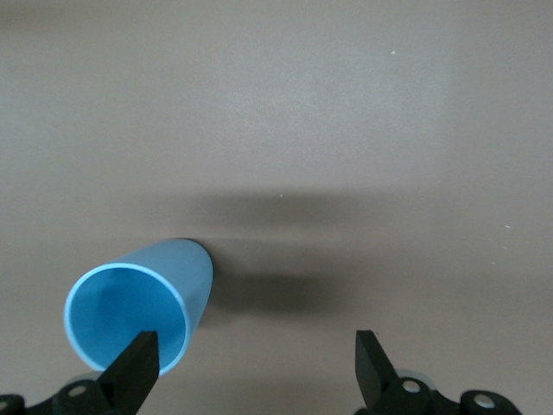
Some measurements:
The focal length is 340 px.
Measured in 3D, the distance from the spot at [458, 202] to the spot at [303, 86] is 16.2 cm.
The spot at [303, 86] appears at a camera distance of 27.0 cm.
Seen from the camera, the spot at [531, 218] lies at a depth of 28.1 cm.
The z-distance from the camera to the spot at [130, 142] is 28.7 cm.
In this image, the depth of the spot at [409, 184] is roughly 28.1 cm.
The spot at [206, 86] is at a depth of 27.4 cm.
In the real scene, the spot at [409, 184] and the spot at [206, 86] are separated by 18.7 cm, point to point.
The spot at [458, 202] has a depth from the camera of 28.1 cm.
